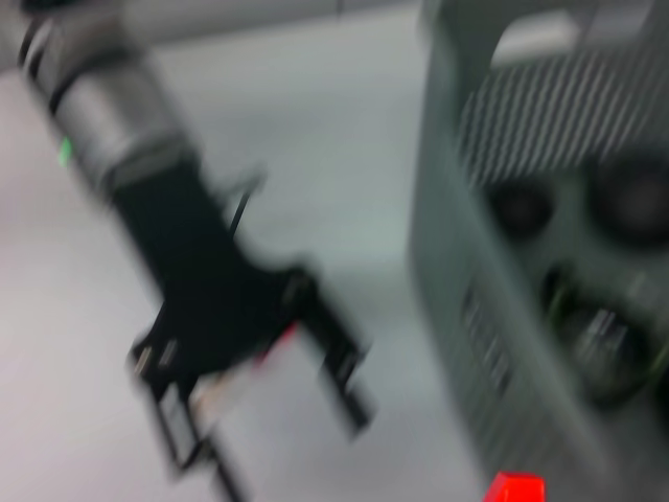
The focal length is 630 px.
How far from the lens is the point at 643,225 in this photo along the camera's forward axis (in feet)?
1.505

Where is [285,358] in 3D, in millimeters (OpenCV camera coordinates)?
(-38, 71, 435)

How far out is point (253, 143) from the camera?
556 mm

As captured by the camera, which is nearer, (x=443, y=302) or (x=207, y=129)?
(x=443, y=302)

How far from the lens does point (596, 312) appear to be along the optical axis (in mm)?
431

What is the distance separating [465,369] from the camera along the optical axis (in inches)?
14.92

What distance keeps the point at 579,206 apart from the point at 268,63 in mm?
321

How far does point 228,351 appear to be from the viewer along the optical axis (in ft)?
0.898

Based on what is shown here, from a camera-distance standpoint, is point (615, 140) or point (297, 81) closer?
point (615, 140)

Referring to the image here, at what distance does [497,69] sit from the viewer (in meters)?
0.429

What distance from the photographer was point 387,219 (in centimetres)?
50.5

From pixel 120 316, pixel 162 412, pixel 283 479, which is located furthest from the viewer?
pixel 120 316

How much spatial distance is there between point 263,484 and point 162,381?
146 mm

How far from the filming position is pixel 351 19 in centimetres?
65.9

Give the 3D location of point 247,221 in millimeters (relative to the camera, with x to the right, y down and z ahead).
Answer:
(-75, -27, 506)

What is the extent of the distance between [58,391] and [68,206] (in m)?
0.164

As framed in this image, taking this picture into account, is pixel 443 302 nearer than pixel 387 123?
Yes

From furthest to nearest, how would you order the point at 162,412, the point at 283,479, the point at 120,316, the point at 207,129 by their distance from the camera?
the point at 207,129 > the point at 120,316 > the point at 283,479 > the point at 162,412

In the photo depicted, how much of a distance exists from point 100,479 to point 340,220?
24.8 cm

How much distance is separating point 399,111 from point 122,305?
293mm

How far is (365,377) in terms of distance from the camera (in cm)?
42.6

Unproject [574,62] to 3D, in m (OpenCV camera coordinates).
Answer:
(0.159, -0.131, 0.436)

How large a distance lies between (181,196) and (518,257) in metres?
0.279
